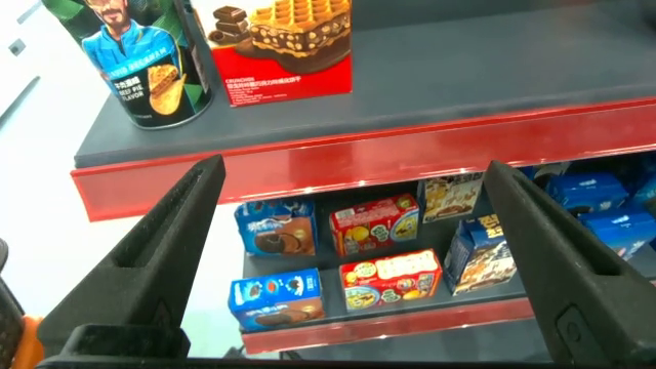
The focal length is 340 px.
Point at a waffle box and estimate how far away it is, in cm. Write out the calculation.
Pixel: (279, 40)
Opposite edges: (211, 53), (350, 53)
Size in pixels = 350 − 211 = 139 px
True size ≈ 9.5 cm
Depth = focal length × true size / size in pixels = 340 × 9.5 / 139 = 23.2 cm
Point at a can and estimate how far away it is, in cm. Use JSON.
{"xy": [128, 32], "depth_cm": 20.5}
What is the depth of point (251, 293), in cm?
49.4
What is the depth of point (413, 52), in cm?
28.8
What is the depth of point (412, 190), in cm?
63.1
